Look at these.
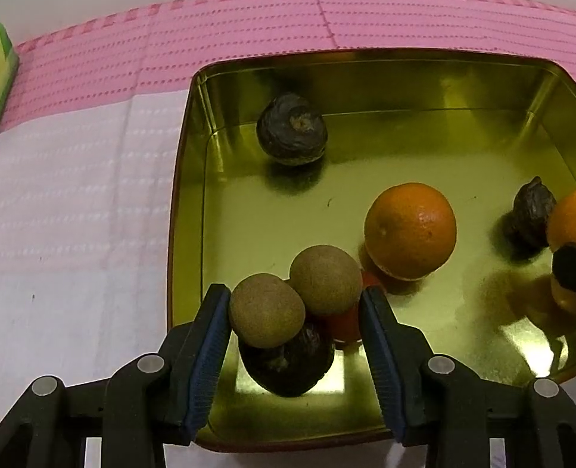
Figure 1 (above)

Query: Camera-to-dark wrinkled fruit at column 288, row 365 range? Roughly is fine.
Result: About 0.12 metres.
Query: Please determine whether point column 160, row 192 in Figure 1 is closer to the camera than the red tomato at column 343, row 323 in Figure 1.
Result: No.
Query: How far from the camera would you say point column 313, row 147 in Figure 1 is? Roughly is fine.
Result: About 0.18 metres.
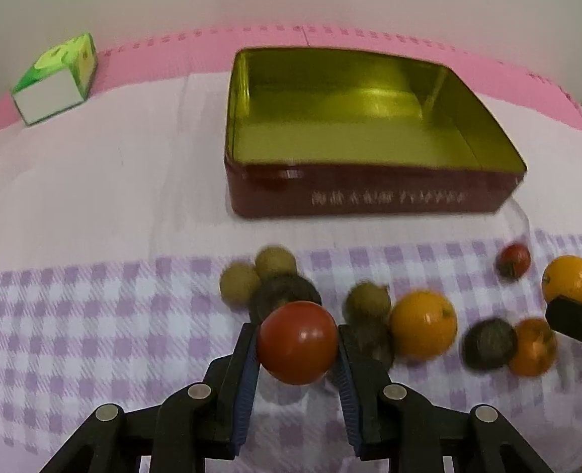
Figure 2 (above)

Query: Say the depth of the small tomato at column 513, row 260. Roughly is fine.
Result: About 0.18 metres.
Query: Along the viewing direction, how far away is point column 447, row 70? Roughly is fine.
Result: About 0.28 metres.
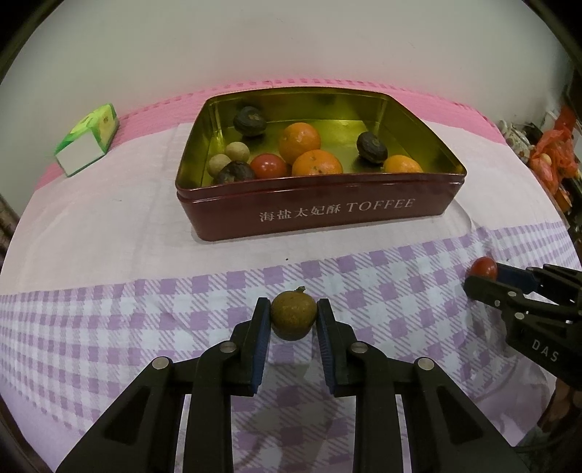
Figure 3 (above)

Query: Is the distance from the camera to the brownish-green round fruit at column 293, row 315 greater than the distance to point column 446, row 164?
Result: No.
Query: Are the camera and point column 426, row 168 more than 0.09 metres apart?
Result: Yes.
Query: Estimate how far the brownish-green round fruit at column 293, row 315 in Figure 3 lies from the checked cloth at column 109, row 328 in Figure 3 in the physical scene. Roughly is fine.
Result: About 0.14 metres.
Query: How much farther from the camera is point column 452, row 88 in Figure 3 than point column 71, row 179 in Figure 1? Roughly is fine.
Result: 0.16 metres.
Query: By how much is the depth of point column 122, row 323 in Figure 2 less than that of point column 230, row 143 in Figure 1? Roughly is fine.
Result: 0.04 metres.
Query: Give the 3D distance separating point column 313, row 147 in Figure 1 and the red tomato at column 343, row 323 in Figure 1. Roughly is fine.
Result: About 0.10 metres.
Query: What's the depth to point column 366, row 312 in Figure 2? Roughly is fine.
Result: About 0.16 metres.
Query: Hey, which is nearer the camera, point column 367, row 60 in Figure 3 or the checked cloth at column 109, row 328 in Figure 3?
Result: The checked cloth at column 109, row 328 in Figure 3.
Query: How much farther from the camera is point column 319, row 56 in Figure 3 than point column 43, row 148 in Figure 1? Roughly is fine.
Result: 0.11 metres.
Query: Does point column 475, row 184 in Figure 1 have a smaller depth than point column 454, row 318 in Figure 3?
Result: No.
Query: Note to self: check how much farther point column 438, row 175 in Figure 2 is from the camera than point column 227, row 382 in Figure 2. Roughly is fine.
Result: About 0.10 metres.
